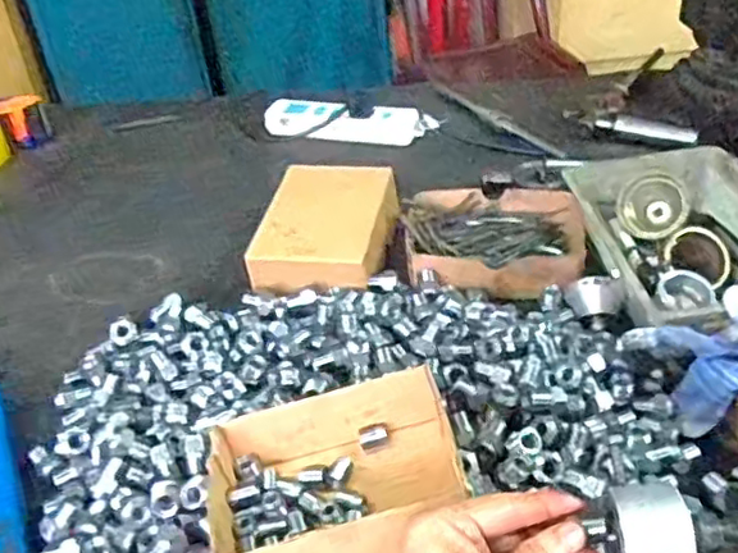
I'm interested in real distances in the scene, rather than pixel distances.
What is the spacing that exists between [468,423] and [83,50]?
2.154m

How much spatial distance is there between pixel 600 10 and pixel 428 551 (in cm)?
205.1

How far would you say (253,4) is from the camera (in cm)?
218.7

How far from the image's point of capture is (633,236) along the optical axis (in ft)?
2.541

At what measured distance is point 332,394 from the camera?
21.68 inches

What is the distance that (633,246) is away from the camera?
29.83 inches

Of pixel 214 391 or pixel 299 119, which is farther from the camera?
pixel 299 119

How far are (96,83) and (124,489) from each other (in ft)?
6.882

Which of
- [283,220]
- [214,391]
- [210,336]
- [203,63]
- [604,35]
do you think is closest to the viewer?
[214,391]

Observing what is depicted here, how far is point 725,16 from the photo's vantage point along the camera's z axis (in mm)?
1058

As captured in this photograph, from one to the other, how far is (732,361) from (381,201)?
1.219 ft

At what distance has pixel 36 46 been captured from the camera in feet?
8.012

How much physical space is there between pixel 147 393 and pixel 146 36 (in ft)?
6.234

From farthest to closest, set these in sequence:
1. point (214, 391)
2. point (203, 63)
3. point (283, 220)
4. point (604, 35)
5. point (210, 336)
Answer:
point (203, 63) → point (604, 35) → point (283, 220) → point (210, 336) → point (214, 391)

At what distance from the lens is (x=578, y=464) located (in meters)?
0.531

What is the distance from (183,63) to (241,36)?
0.212 m

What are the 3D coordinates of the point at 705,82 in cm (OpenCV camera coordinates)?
(46.2, -26.7, 103.4)

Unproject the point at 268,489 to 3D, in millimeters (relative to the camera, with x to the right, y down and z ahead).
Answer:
(-67, 143, 517)

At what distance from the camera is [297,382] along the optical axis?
25.02 inches

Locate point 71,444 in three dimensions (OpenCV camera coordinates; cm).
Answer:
(-22.8, 12.9, 59.9)

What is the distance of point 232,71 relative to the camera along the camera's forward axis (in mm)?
2280

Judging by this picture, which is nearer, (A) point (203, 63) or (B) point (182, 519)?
(B) point (182, 519)

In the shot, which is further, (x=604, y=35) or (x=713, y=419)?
(x=604, y=35)
